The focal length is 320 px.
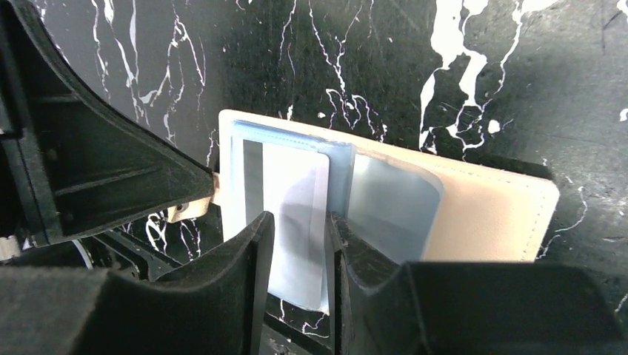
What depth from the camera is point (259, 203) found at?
0.172 meters

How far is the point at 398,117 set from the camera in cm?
13.3

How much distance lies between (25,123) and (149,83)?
0.101 metres

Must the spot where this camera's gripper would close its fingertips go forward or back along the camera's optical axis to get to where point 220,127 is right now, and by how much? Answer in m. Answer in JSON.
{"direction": "forward", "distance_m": 0.039}

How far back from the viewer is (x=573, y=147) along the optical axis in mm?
105

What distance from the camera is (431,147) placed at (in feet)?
0.423

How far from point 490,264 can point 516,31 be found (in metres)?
0.102

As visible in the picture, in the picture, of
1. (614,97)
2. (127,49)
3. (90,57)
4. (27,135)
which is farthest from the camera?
(90,57)

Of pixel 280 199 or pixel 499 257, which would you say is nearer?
pixel 499 257

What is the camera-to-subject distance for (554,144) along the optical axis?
107 millimetres

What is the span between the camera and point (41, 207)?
0.433 ft

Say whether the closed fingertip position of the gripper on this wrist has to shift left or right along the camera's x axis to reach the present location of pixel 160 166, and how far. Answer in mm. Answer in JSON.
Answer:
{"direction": "left", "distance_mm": 74}

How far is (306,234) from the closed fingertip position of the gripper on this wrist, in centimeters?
1.5

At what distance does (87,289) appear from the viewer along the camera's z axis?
0.033 meters

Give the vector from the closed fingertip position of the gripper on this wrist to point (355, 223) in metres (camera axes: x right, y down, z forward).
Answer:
(0.027, 0.002, -0.001)

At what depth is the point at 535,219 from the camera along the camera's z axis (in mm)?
114

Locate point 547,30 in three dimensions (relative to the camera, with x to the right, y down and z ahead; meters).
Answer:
(0.074, -0.047, 0.100)

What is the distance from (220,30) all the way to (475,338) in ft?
0.591

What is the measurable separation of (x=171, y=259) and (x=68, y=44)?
191 mm

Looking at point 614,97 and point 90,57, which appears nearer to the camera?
point 614,97

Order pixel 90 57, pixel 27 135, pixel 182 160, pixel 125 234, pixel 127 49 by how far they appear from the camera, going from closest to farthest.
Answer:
pixel 27 135 < pixel 182 160 < pixel 127 49 < pixel 90 57 < pixel 125 234

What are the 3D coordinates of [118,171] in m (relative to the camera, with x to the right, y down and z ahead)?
(-0.096, -0.005, 0.156)

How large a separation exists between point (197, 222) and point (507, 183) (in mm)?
192

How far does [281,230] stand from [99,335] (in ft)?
0.434

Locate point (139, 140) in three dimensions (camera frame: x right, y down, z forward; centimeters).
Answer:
(-8.6, -2.0, 15.8)

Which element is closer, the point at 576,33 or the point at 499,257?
the point at 576,33

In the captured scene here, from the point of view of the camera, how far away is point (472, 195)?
0.123 metres
